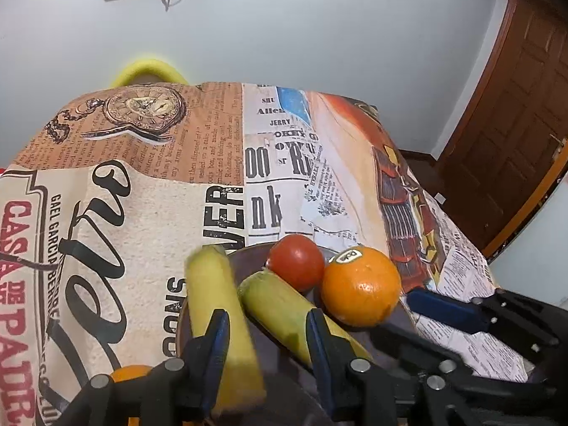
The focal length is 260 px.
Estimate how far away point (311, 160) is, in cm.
32.5
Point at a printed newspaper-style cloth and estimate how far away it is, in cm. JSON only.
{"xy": [61, 284], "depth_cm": 14.9}
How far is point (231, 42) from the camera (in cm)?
81.5
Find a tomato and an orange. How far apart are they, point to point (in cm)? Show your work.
Tomato: pixel (296, 259), depth ≈ 19.7 cm
Orange: pixel (361, 284), depth ≈ 18.1 cm
Gap in the image plane ≈ 5.1 cm
Depth gap = 19.7 - 18.1 = 1.6 cm
Straight-line distance = √(gap in the image plane² + depth gap²) = √(5.1² + 1.6²) = 5.3 cm
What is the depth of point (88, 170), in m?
0.226
